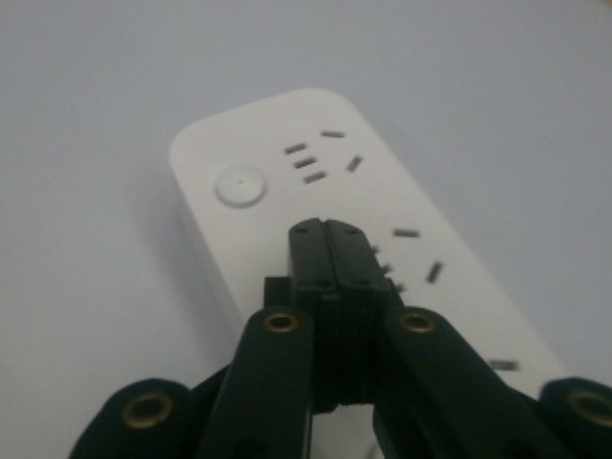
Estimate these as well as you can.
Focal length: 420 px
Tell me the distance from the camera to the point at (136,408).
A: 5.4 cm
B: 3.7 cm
A
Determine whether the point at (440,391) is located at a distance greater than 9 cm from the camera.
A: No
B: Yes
A
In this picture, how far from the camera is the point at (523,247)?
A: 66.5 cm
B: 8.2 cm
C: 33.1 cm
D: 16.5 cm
D
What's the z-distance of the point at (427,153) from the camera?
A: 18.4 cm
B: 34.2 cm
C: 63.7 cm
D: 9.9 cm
A
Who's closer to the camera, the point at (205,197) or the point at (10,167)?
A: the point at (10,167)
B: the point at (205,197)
B
